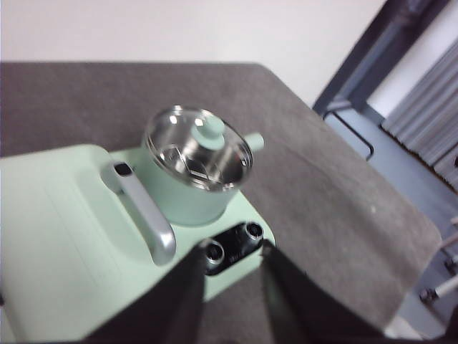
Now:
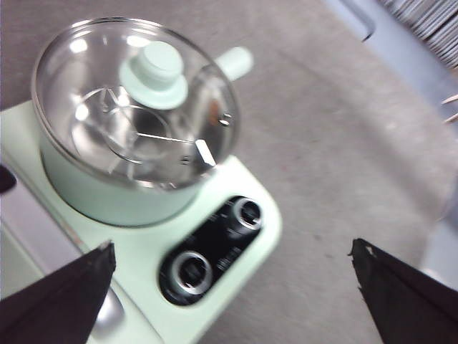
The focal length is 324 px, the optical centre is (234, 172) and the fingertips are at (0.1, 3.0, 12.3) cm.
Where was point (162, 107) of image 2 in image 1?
[209, 148]
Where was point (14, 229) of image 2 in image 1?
[131, 193]
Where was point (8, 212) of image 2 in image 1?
[128, 183]
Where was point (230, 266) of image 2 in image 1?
[237, 262]
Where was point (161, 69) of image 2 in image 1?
[213, 128]
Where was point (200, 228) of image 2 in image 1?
[221, 234]
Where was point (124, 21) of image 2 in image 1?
[197, 109]
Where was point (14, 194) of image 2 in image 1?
[131, 177]
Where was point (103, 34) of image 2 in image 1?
[184, 116]
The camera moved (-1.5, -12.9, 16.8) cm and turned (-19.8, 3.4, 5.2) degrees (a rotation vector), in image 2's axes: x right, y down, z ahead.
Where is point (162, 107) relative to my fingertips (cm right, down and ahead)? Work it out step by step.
Match in image 1: (209, 148)
Lens distortion: small
Corrected for the turn = (209, 148) rotated by (19.8, -3.4, -5.2) degrees = (178, 31)
Disparity in y = 31 - 107 = -76 px
Pixels from centre = 31 - 172 = -141 px
Depth = (focal length · move down - pixels from centre · move ahead) / disparity = (324 · (-12.9) - (-141) · 16.8) / (-76) = (-4179.6 - (-2368.8)) / (-76) = -1810.8 / (-76) = 23.8 cm
Right of the camera = (x - centre x) · depth / focal length = (162 - 234) · 23.8 / 324 = -5.3 cm
Down from the camera = (y - centre y) · depth / focal length = (107 - 172) · 23.8 / 324 = -4.8 cm
Offset = (right, down, depth) - fingertips = (-5.3, -4.8, 23.8) - (0.1, 3.0, 12.3) = (-5.4, -7.8, 11.5) cm
Between the fingers? no
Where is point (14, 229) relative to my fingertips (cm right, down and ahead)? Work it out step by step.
Match in image 1: (131, 193)
Lens distortion: small
Corrected for the turn = (131, 193) rotated by (19.8, -3.4, -5.2) degrees = (103, 89)
Disparity in y = 89 - 229 = -140 px
Pixels from centre = 89 - 172 = -83 px
Depth = (focal length · move down - pixels from centre · move ahead) / disparity = (324 · (-12.9) - (-83) · 16.8) / (-140) = (-4179.6 - (-1394.4)) / (-140) = -2785.2 / (-140) = 19.9 cm
Right of the camera = (x - centre x) · depth / focal length = (14 - 234) · 19.9 / 324 = -13.5 cm
Down from the camera = (y - centre y) · depth / focal length = (229 - 172) · 19.9 / 324 = 3.5 cm
Offset = (right, down, depth) - fingertips = (-13.5, 3.5, 19.9) - (0.1, 3.0, 12.3) = (-13.6, 0.5, 7.6) cm
Between the fingers? no
